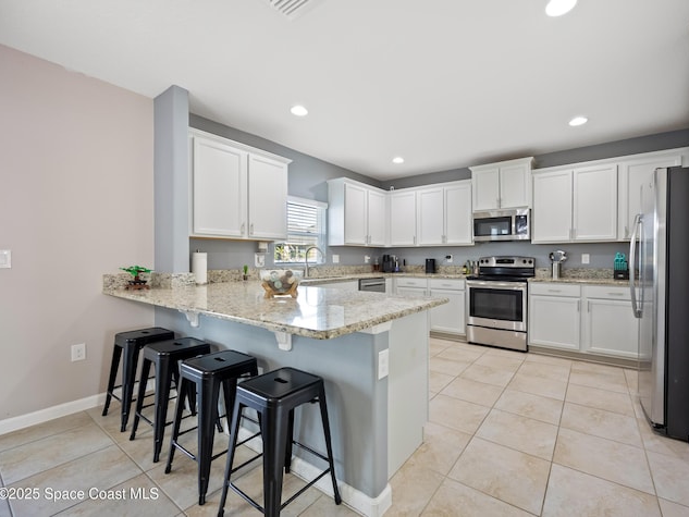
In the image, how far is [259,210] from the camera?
3443mm

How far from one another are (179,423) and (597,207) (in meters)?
4.67

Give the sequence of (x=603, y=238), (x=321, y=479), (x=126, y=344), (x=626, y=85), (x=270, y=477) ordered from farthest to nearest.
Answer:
(x=603, y=238) → (x=626, y=85) → (x=126, y=344) → (x=321, y=479) → (x=270, y=477)

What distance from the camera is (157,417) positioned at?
5.96ft

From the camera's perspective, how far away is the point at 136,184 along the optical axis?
276cm

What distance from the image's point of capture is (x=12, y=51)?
2168mm

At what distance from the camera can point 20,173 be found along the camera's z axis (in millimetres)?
2196

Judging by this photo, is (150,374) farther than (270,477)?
Yes

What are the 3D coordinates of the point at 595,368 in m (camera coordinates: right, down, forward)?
(2.71, 1.19, 3.47)

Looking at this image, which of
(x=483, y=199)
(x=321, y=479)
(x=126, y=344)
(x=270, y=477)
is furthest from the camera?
(x=483, y=199)

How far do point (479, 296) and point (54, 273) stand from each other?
14.5ft

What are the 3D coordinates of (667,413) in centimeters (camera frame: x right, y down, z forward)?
(214, 102, 212)

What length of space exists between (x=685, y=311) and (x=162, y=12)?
374 cm

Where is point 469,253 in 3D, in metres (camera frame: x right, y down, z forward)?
(1.95, -0.09, 5.00)

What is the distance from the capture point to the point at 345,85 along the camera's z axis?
2.66m

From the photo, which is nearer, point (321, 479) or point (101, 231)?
point (321, 479)

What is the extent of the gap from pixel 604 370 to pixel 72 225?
5.12 metres

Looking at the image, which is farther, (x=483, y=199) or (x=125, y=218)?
(x=483, y=199)

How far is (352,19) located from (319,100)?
3.36ft

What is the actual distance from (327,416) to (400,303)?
2.23 ft

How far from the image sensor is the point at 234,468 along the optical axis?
172 cm

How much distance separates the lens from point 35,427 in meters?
2.21

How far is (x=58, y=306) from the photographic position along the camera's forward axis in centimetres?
236
